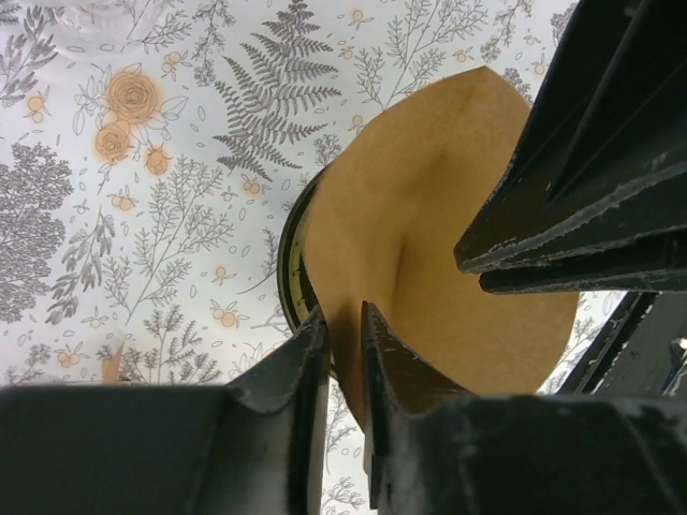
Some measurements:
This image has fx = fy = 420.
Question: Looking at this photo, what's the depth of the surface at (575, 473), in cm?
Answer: About 3.0 cm.

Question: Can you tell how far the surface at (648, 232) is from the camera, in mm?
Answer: About 76 mm.

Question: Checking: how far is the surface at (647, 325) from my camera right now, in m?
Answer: About 0.400 m.

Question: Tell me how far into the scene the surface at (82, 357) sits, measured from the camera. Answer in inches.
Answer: About 14.3 in.

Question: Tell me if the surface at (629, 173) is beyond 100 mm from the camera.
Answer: No.

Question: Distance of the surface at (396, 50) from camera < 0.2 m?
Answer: No.

